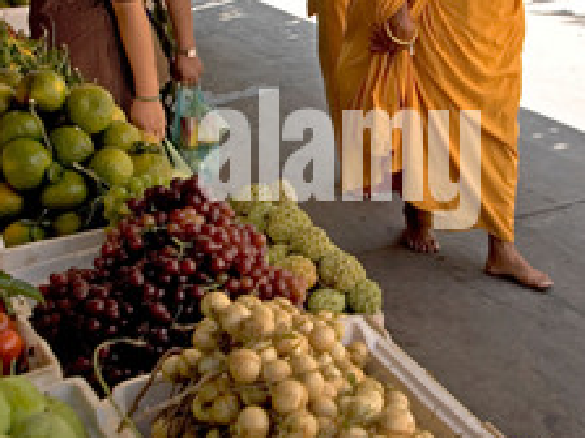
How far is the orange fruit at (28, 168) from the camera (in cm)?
231.7
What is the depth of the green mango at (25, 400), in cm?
131.8
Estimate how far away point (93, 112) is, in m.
2.438
